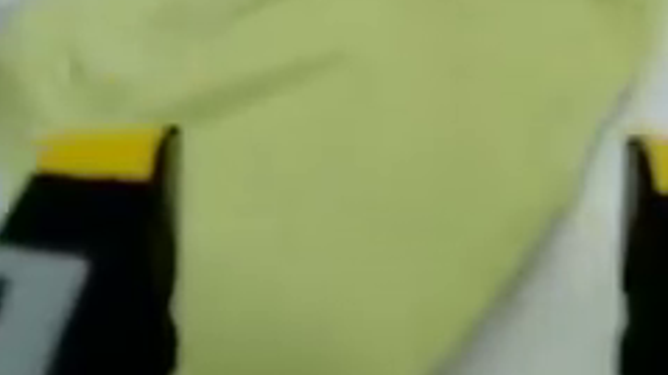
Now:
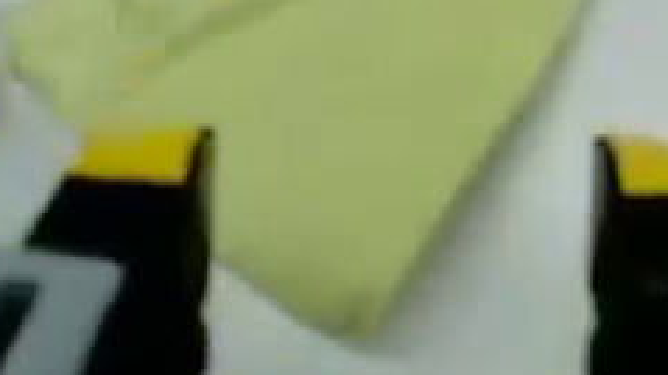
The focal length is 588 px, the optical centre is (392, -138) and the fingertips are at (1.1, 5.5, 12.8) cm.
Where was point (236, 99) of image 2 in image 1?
[216, 190]
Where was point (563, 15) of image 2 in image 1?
[576, 152]
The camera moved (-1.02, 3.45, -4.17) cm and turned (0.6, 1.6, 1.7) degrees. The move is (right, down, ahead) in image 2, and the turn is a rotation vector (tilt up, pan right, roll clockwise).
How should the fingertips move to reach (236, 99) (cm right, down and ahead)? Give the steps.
Match in image 1: (216, 190)
Lens distortion: too large to triangulate
Estimated depth ≈ 21.9 cm
Right of the camera ≈ -6.4 cm
Down from the camera ≈ 9.6 cm
From the fingertips = (right, down, depth) - fingertips = (-6.4, 9.6, 21.9) - (1.1, 5.5, 12.8) = (-7.5, 4.1, 9.1) cm
Would the fingertips close on that exact spot? no
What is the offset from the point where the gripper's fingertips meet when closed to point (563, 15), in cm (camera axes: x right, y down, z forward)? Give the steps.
Match in image 1: (576, 152)
Lens distortion: too large to triangulate
Estimated depth ≈ 18.7 cm
Right of the camera ≈ 5.7 cm
Down from the camera ≈ 5.1 cm
From the fingertips = (right, down, depth) - fingertips = (5.7, 5.1, 18.7) - (1.1, 5.5, 12.8) = (4.6, -0.4, 5.9) cm
Would the fingertips close on that exact spot? no
